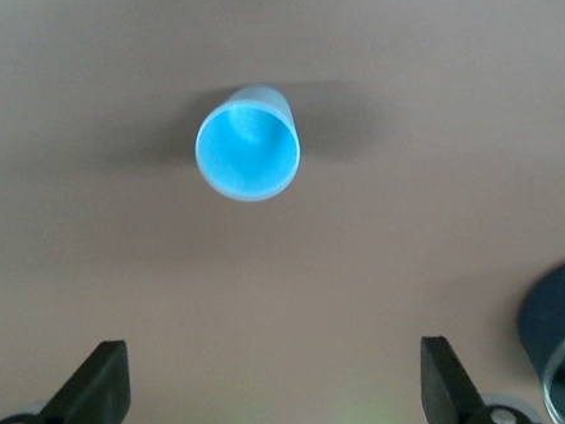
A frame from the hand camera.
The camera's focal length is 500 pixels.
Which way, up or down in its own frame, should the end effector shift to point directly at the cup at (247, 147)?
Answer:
The gripper should go up.
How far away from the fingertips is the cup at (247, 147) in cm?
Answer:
I estimate 28.7 centimetres.
